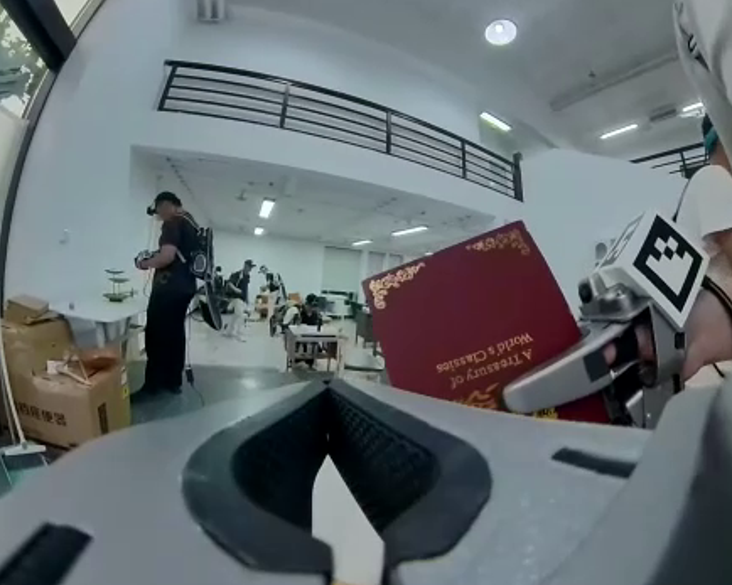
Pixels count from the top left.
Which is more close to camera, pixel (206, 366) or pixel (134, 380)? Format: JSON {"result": "pixel (134, 380)"}
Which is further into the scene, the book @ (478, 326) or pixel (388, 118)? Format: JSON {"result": "pixel (388, 118)"}
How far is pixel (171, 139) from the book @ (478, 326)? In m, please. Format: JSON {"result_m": 3.32}
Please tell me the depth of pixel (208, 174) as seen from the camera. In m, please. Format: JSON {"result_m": 3.28}
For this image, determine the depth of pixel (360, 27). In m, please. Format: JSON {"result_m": 2.91}
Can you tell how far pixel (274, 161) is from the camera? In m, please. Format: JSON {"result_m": 2.55}
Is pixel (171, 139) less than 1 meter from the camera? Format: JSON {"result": false}
